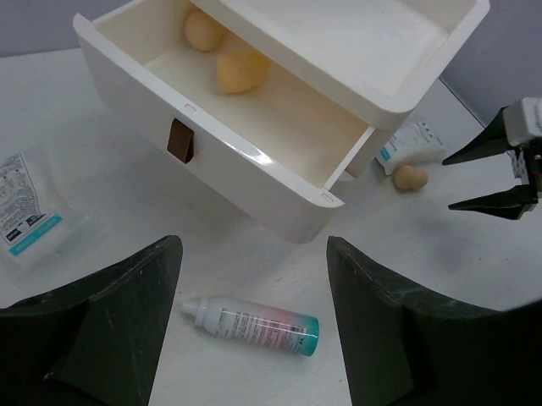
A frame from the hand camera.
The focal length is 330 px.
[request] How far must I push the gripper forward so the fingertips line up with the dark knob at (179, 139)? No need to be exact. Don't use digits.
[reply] Thirteen centimetres.
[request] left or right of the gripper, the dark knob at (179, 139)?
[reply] Left.
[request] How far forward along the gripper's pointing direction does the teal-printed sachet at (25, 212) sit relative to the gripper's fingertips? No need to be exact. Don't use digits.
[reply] Fourteen centimetres.
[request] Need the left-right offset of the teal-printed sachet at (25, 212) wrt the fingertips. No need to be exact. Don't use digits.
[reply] Left twenty-six centimetres.
